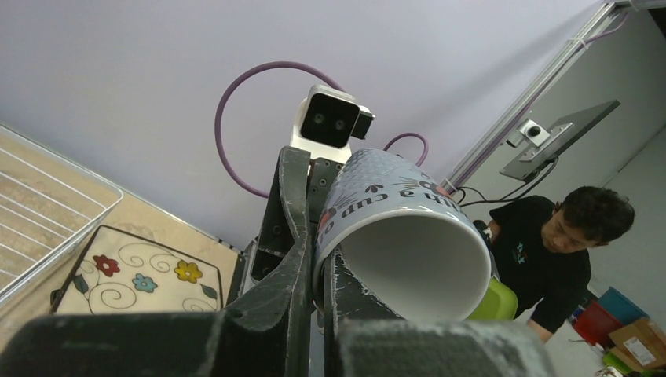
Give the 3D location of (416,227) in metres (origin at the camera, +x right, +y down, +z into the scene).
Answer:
(0.038, 0.018, 0.161)

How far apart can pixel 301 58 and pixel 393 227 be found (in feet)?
2.002

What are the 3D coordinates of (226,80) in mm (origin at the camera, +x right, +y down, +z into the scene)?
(-229, -226, 698)

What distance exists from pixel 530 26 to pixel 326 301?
33.31 inches

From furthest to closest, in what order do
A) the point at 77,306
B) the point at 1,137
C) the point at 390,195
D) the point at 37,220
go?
the point at 1,137 → the point at 37,220 → the point at 77,306 → the point at 390,195

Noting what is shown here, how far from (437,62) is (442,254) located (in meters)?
0.672

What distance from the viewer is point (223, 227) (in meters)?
0.824

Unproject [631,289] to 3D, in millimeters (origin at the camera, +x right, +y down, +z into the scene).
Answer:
(1916, 649, 2186)

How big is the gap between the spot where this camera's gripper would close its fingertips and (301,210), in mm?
76

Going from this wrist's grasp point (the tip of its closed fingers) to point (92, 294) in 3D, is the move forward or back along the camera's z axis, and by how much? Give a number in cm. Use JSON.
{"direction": "forward", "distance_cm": 28.1}

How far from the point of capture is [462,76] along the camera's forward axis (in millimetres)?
743

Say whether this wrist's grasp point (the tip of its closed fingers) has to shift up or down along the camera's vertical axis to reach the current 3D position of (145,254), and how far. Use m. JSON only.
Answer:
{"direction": "down", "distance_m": 0.080}

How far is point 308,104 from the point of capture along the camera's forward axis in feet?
0.895

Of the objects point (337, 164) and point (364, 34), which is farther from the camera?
point (364, 34)

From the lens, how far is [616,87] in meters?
2.154

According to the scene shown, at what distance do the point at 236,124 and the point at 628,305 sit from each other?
2624 millimetres

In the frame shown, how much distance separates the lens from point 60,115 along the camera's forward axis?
0.686 metres

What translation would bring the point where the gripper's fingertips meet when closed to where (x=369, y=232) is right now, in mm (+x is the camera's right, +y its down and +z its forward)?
(23, -4, 20)

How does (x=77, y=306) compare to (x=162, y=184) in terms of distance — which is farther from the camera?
(x=162, y=184)

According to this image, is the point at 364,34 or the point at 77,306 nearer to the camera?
the point at 77,306

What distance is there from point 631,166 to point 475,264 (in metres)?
3.105

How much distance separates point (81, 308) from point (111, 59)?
0.493 metres

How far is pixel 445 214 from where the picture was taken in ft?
0.381

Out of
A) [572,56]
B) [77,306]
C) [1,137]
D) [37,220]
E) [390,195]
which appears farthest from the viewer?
[572,56]

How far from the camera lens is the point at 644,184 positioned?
2337mm

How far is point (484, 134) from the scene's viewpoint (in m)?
0.799

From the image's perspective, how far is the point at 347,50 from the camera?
0.698 metres
